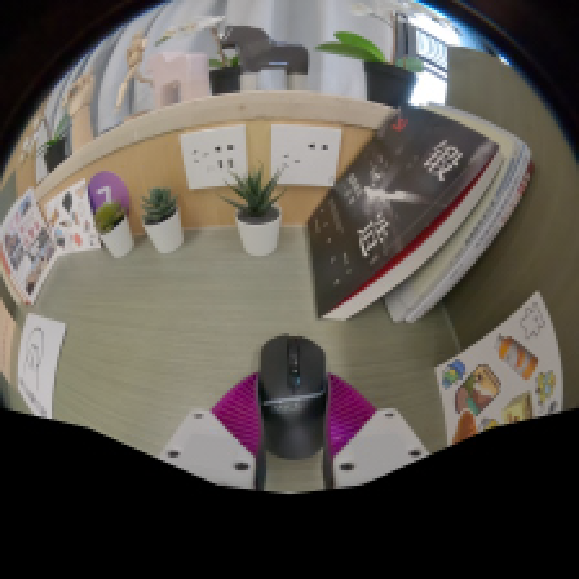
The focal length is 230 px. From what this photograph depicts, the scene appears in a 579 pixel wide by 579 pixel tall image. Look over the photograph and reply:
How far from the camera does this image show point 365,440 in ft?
0.245

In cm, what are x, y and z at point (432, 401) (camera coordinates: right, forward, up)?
(14.7, 17.5, -11.6)

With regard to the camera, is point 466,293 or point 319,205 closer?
point 466,293

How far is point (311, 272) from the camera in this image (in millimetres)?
281

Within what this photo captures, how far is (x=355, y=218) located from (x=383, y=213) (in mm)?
42

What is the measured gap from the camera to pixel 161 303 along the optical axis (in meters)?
0.242

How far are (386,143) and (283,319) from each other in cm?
23.0

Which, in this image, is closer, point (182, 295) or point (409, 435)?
point (409, 435)

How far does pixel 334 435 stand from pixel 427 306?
0.195 meters

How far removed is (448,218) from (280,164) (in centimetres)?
21.1

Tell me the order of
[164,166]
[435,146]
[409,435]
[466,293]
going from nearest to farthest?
[409,435] < [435,146] < [466,293] < [164,166]

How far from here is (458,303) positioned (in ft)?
0.723

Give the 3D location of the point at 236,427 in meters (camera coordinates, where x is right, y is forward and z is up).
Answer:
(-0.024, 0.087, -0.064)

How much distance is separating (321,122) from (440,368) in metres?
0.314

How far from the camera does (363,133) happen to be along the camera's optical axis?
0.226 meters

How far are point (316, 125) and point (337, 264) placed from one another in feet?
0.576

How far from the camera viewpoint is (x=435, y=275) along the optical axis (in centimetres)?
18.0

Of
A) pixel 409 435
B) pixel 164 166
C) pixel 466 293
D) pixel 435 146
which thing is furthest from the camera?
pixel 164 166

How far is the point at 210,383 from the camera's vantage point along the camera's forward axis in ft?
0.617

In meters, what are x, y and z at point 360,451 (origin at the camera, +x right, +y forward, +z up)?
(0.028, 0.068, -0.064)

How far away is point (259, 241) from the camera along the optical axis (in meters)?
0.275

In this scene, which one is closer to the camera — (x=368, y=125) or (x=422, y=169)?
(x=422, y=169)

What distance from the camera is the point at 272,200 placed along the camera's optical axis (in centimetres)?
25.1
